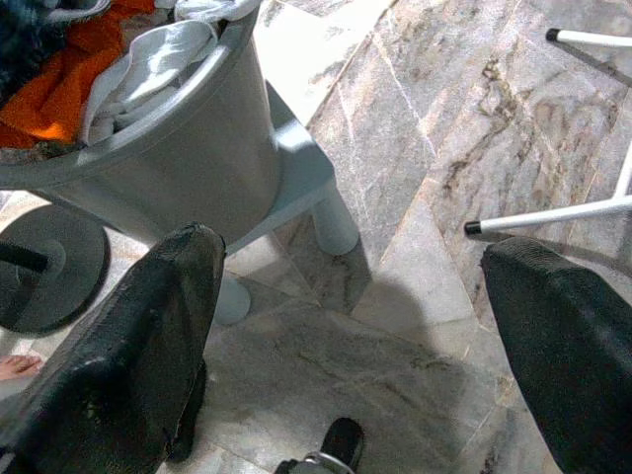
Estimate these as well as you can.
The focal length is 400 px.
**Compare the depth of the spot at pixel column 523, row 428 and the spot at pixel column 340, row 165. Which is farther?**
The spot at pixel column 340, row 165 lies farther out.

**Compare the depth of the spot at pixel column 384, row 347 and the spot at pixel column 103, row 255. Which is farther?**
The spot at pixel column 103, row 255 lies farther out.

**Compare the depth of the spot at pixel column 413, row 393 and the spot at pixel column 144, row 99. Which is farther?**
The spot at pixel column 413, row 393 lies farther out.

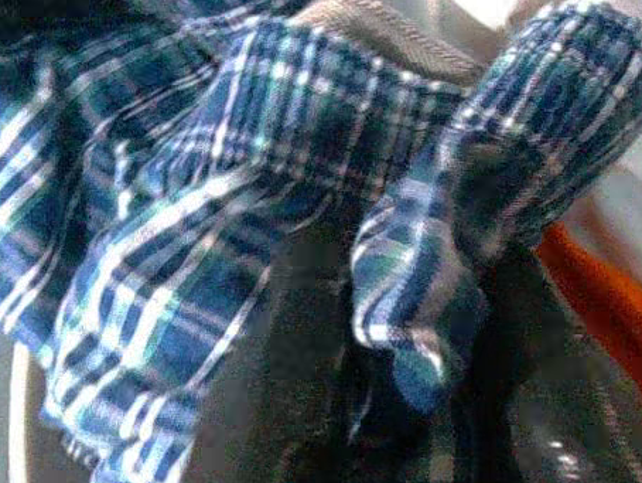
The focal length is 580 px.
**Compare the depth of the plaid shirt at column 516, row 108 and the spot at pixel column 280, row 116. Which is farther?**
The spot at pixel column 280, row 116 lies farther out.

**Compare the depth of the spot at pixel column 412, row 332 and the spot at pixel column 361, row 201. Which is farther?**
The spot at pixel column 361, row 201 lies farther out.

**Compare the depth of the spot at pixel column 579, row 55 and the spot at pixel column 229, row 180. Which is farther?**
The spot at pixel column 229, row 180 lies farther out.

